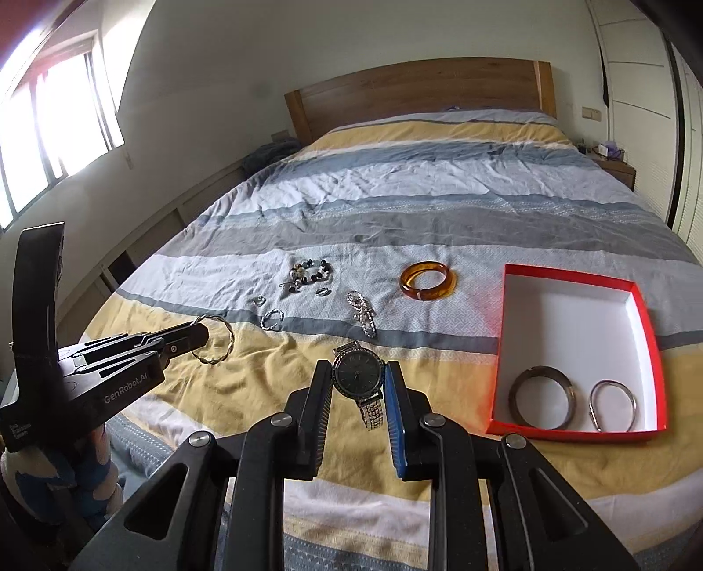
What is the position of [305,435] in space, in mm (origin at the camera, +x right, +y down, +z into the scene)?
(-15, 39, 71)

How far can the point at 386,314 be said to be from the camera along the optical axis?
13.69 inches

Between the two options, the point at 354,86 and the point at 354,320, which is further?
the point at 354,86

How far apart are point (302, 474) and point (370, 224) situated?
0.523 meters

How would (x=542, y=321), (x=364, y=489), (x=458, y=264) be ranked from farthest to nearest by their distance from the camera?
(x=458, y=264)
(x=542, y=321)
(x=364, y=489)

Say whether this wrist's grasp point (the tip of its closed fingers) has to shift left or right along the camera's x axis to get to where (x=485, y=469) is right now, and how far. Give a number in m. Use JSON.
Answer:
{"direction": "right", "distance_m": 0.035}

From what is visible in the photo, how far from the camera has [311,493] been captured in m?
0.198

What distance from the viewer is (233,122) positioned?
1620 millimetres

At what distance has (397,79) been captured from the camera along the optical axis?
130.3 cm

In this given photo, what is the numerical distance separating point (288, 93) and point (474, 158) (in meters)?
1.543

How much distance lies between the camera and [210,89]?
4.328ft

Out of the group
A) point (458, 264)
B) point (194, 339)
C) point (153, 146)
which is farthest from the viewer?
point (153, 146)

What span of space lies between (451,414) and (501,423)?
0.188ft

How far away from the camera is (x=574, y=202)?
46.0 centimetres

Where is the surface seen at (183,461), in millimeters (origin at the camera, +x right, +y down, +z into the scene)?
(-46, 42, 50)

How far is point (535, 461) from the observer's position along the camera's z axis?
5.1 cm

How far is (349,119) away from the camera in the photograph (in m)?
1.580

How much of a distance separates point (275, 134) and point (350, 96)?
719 mm

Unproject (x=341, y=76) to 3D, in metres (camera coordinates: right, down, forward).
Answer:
(-0.115, -1.514, 1.375)

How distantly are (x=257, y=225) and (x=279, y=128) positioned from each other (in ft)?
5.224

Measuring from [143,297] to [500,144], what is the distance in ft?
4.724

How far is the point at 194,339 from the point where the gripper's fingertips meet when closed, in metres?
0.131

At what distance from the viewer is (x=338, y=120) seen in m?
1.606

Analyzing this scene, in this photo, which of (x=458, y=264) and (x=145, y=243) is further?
(x=145, y=243)

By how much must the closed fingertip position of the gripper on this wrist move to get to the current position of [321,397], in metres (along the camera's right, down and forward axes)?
(-0.014, -0.003, -0.040)

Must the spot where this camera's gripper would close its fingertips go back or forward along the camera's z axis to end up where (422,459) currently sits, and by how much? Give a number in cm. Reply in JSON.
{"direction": "back", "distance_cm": 6.6}

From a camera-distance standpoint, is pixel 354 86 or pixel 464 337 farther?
pixel 354 86
